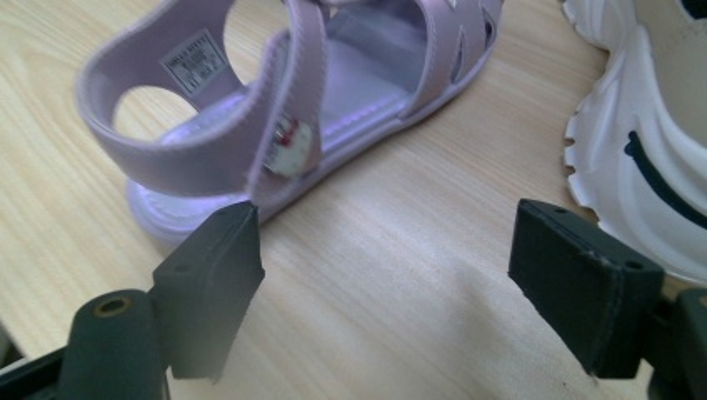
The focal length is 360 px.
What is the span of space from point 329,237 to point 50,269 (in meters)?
0.102

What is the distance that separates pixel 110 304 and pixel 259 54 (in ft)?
0.472

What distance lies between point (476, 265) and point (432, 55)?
0.077 m

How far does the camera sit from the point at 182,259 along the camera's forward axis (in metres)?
0.066

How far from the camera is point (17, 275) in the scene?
0.130 metres

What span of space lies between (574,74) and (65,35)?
252 millimetres

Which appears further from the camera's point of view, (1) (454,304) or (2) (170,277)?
(1) (454,304)

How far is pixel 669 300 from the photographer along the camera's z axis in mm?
62

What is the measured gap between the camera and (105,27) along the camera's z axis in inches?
7.39

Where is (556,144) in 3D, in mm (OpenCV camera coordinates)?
(83, -23, 147)

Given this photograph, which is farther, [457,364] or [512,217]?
[512,217]

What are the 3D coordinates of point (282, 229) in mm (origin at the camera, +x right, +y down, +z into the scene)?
(-26, 11, 135)

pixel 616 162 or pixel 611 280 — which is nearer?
pixel 611 280

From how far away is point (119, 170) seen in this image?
148mm

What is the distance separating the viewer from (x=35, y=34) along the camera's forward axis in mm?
188

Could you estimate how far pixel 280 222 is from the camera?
0.136 metres

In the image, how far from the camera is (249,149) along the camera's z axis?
9.4 cm
